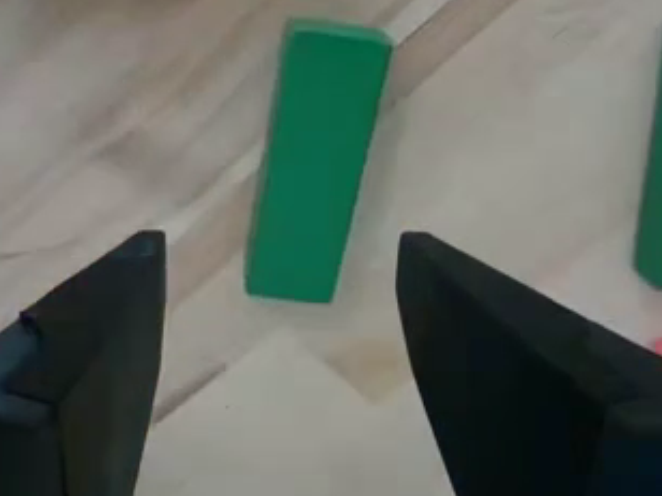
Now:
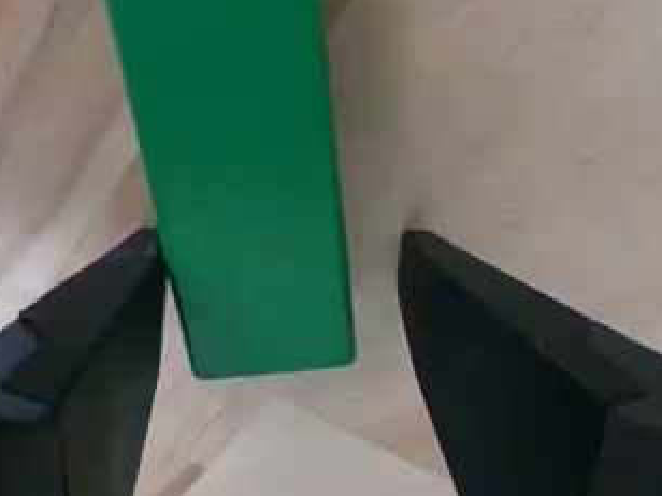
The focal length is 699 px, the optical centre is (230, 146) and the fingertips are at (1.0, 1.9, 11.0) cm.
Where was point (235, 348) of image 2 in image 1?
[273, 279]
